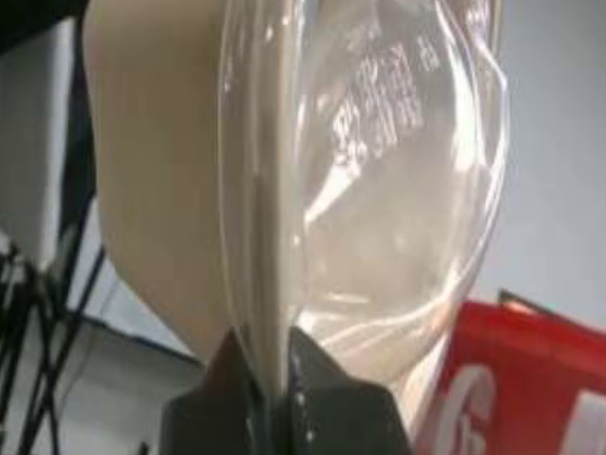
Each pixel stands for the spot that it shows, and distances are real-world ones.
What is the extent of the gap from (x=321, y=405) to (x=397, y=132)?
0.098 metres

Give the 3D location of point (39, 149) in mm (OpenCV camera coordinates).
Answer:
(-463, -103, 1209)

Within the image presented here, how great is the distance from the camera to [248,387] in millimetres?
125

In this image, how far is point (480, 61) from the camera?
222mm

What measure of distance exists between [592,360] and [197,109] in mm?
405

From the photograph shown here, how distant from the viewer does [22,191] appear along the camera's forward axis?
4.270 feet

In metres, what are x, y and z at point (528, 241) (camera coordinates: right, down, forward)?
(1.166, 0.067, 3.919)

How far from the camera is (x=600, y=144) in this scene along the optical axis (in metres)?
4.084

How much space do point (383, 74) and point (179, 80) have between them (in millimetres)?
75

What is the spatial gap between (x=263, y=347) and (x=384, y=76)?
94 mm

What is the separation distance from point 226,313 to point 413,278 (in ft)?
0.216

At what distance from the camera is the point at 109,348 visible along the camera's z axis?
2.849 metres

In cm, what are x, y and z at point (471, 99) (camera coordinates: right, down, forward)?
(4.8, -2.7, 21.8)

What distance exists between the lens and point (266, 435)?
0.385 feet

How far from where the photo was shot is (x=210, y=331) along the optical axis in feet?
0.501

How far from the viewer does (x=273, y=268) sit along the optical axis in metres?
0.130

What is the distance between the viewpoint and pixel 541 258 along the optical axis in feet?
12.996
